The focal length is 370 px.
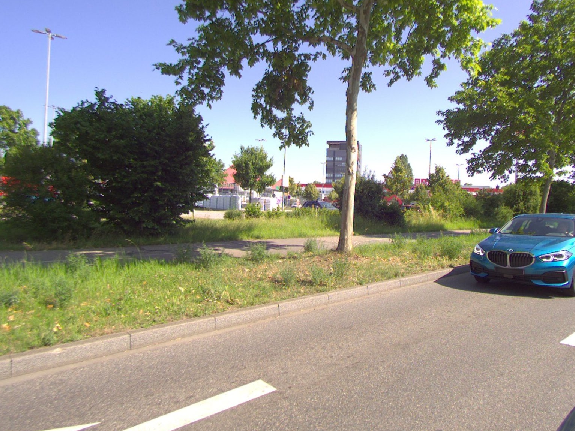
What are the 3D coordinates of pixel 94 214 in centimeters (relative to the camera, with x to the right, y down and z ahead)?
(-613, -4, 1203)

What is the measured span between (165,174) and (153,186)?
2.08 feet

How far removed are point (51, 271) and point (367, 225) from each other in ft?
54.1

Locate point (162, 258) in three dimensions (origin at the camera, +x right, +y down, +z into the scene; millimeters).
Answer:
(-2822, 940, 8539)

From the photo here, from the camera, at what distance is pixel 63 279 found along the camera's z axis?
6.05m

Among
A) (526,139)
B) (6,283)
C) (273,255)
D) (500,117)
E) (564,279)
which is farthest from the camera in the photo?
(500,117)

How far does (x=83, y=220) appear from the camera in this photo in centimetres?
1146

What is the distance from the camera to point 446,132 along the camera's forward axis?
709 inches

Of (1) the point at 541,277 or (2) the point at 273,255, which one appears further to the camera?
(2) the point at 273,255

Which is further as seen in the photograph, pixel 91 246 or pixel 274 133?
pixel 274 133

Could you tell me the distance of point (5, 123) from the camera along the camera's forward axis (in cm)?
2756

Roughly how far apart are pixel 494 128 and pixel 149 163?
15.0m

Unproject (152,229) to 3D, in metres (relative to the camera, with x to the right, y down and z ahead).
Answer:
(-4.50, 0.45, 12.62)

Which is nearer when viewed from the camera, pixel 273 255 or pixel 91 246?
pixel 273 255

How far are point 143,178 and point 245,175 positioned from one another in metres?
28.6

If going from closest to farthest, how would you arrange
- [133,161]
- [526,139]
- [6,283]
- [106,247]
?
1. [6,283]
2. [106,247]
3. [133,161]
4. [526,139]

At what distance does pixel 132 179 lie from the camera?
12.0m

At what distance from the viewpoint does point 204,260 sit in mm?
7889

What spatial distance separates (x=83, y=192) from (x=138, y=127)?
3.08 m

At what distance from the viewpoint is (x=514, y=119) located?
16.6 m

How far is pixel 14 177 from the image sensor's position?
11440 mm

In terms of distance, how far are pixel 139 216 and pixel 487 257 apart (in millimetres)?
10236

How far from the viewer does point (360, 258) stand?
8506mm
